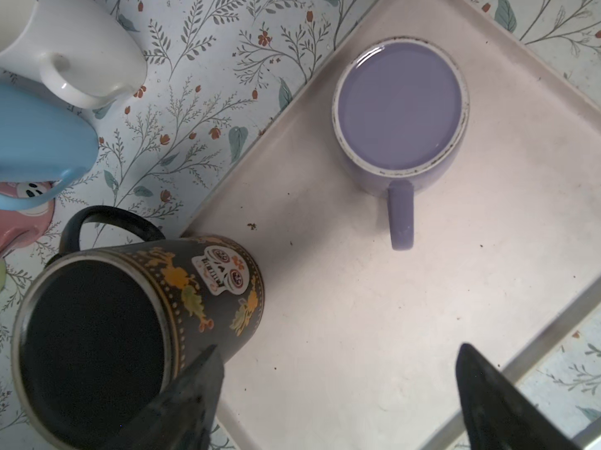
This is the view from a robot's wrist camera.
Relative to the blue mug at x=10, y=138, does the gripper go away from or toward it when sliding slightly left in the camera's view? Return JSON.
=> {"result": "toward"}
Suppose someone stood far beyond both objects, looking straight back toward the camera. Which would be nearer to them, the white mug at x=82, y=62 or the lilac mug at x=400, y=98? Return JSON.
=> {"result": "the white mug"}
Suppose the lilac mug at x=400, y=98 and the blue mug at x=10, y=138 swapped spots. In the image, which side of the lilac mug at x=400, y=98 would the blue mug at x=10, y=138 then be on: right or left? Return JSON.
=> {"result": "right"}
Which way would a fan aimed from the white mug at x=82, y=62 at the lilac mug at x=400, y=98 push the air, left or right as seen by the camera? Return JSON.
=> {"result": "right"}
